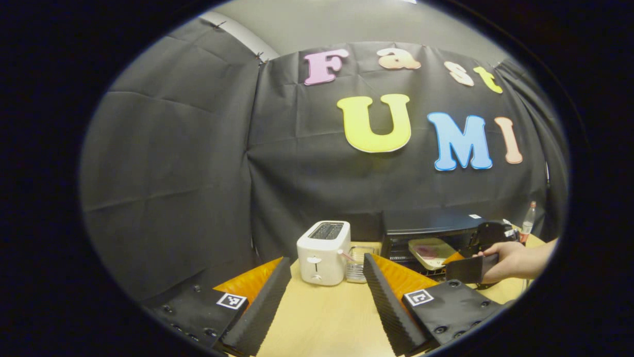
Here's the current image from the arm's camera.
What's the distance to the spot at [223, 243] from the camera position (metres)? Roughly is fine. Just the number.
0.60
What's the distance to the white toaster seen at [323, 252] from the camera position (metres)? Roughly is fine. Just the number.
0.40
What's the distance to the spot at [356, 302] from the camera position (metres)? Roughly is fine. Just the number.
0.32
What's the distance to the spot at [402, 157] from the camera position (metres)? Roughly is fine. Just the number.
0.66
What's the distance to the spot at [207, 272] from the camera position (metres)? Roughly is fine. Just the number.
0.47
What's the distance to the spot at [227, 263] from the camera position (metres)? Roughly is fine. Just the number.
0.58
